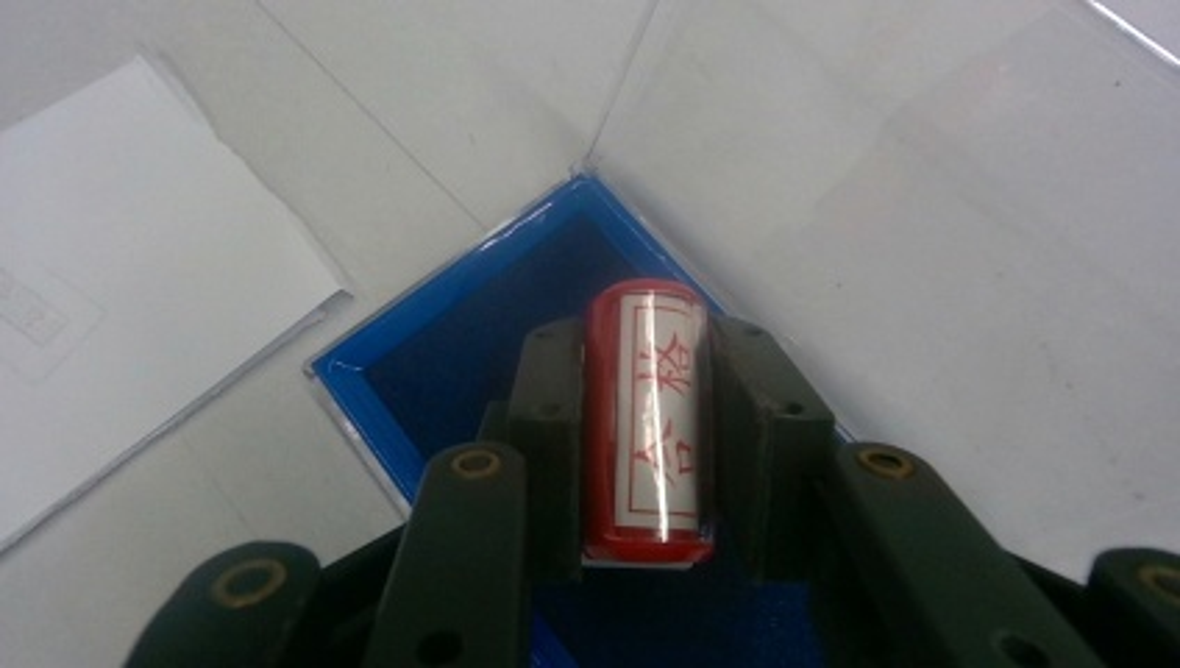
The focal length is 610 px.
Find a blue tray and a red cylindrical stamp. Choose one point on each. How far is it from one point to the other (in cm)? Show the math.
Blue tray: at (416, 371), depth ~ 13.8 cm
Red cylindrical stamp: at (644, 446), depth ~ 8.7 cm
Gap in the image plane ~ 4.8 cm
Depth gap = 13.8 - 8.7 = 5.1 cm
Total distance = sqrt(gap in the image plane**2 + depth gap**2) = sqrt(4.8**2 + 5.1**2) = 7.0 cm
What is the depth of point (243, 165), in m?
0.171
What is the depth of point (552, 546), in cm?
7.8
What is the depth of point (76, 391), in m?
0.148
